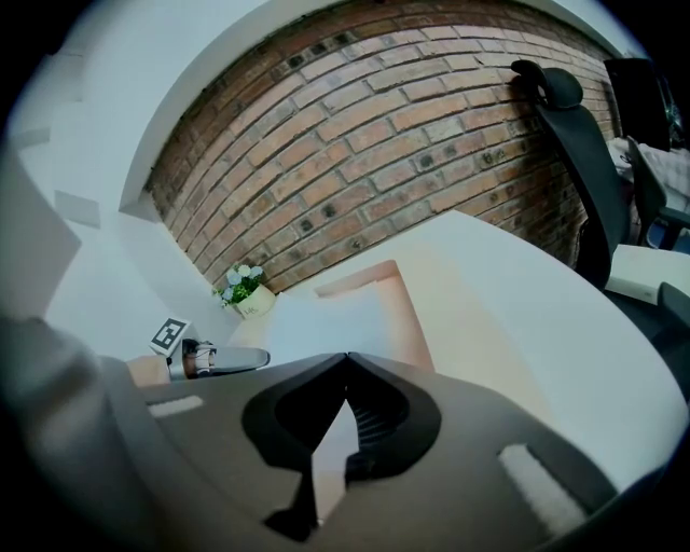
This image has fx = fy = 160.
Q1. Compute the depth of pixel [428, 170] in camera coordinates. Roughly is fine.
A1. around 35 centimeters

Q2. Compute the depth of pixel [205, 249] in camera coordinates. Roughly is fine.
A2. around 49 centimeters

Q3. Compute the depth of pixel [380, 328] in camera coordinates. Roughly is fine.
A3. around 22 centimeters

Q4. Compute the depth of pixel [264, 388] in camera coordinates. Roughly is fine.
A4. around 5 centimeters

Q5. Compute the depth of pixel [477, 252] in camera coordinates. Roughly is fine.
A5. around 23 centimeters

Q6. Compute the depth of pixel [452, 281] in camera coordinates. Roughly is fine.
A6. around 15 centimeters

